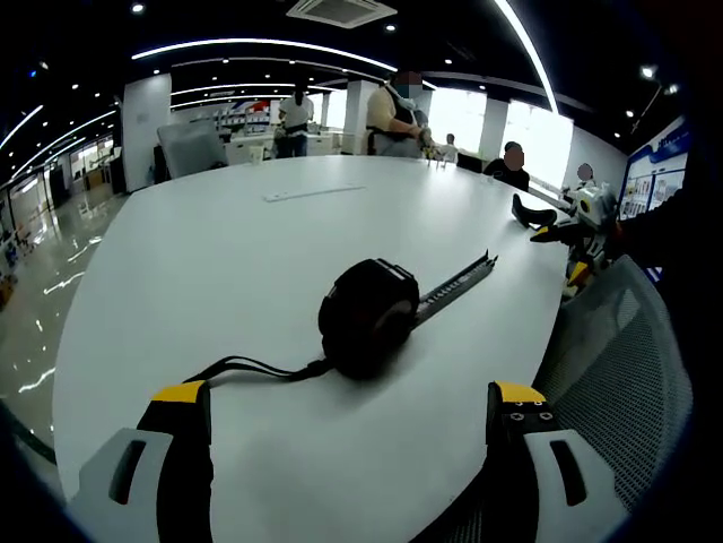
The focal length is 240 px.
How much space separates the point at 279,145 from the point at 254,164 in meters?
2.042

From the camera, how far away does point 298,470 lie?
12.3cm

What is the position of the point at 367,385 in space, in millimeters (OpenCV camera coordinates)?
(9, 93, 190)

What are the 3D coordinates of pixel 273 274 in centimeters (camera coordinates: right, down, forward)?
(-10.8, -0.2, 30.1)

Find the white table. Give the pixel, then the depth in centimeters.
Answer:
(226, 260), 31.4 centimeters

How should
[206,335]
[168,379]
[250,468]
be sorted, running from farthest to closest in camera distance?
[206,335] > [168,379] > [250,468]

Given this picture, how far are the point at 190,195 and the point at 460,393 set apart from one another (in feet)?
2.607

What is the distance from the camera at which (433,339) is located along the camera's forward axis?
0.239 metres

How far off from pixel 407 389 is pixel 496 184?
163.8cm

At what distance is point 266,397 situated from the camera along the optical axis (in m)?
0.167

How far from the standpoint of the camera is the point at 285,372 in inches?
7.14

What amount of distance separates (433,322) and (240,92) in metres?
7.372

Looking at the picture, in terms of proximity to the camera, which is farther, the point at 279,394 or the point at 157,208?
the point at 157,208

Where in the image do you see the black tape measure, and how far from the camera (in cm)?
(368, 318), 15.8 cm

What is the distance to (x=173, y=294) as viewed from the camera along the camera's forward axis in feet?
0.794

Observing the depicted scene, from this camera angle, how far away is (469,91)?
12.842 feet

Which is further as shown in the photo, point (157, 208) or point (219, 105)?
point (219, 105)

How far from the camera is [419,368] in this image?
209 mm

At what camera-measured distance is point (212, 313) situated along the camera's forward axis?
230 millimetres
